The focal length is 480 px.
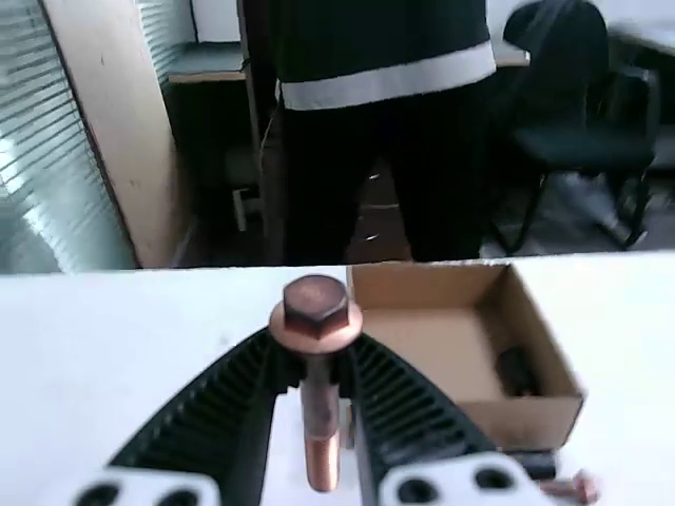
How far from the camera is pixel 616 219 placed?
1913mm

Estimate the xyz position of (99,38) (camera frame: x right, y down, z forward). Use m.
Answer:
(-0.473, -0.425, 0.947)

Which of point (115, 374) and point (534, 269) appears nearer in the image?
point (115, 374)

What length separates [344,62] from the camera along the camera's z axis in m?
0.699

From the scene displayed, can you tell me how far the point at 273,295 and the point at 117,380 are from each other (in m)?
0.158

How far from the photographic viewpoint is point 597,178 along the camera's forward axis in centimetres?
207.1

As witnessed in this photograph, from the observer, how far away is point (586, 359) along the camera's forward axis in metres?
0.401

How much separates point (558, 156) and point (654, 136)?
1.297ft

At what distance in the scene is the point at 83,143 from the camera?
35.28 inches

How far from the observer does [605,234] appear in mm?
1860

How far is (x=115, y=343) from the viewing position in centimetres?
42.3

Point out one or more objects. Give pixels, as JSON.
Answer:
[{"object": "copper bolt", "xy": [313, 316]}]

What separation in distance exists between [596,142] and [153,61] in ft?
4.560

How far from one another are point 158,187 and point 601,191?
177.3cm

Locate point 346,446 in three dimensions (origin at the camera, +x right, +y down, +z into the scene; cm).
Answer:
(0.6, 13.6, 33.6)

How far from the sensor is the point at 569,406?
307mm

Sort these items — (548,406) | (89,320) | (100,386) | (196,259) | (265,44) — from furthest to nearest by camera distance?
(196,259) > (265,44) > (89,320) > (100,386) > (548,406)

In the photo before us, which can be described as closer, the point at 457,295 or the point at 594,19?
the point at 457,295
